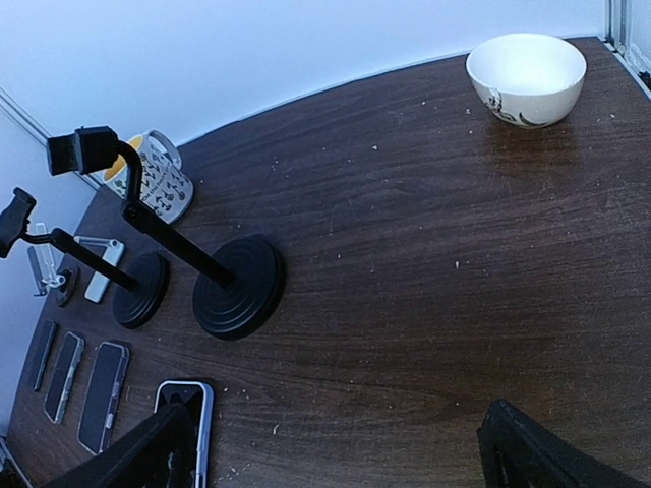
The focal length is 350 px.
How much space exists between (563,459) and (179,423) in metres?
0.101

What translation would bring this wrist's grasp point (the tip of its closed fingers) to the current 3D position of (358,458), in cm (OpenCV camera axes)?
(1.8, 9.8, 11.8)

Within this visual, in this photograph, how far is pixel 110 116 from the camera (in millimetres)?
614

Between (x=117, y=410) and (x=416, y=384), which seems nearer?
(x=416, y=384)

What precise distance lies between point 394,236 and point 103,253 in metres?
0.544

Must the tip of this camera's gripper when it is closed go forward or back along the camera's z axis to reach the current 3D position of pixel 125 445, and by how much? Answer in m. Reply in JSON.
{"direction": "back", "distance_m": 0.028}

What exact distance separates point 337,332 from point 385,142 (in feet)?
0.701

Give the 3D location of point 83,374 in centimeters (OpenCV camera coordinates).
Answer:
(-36.8, 19.8, 39.8)

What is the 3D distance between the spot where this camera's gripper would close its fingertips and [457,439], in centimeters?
14.8

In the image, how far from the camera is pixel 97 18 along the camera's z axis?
417 mm

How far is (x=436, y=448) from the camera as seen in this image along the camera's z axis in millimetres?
193

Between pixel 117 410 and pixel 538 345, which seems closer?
pixel 538 345

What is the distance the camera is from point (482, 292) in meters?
0.238

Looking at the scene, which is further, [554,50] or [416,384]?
[554,50]

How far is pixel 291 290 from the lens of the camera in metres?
0.316

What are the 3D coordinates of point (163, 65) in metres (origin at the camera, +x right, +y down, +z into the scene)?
(-0.295, -0.311, 0.506)

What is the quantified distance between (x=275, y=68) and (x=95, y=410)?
0.562 m

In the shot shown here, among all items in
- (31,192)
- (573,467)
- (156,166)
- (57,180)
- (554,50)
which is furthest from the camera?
(57,180)

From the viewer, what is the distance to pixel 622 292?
0.184 m

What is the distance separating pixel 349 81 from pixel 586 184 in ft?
1.196

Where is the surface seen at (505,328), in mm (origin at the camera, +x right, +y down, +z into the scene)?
(122, 61, 216)

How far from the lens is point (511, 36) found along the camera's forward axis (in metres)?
0.283

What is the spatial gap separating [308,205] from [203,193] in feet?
0.660

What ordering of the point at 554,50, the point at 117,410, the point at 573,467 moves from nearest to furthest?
the point at 573,467
the point at 554,50
the point at 117,410

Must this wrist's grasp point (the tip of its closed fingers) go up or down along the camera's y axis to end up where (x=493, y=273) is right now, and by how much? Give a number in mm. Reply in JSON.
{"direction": "up", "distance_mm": 30}

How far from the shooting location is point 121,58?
0.490 meters

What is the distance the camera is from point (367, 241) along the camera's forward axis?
0.309 meters
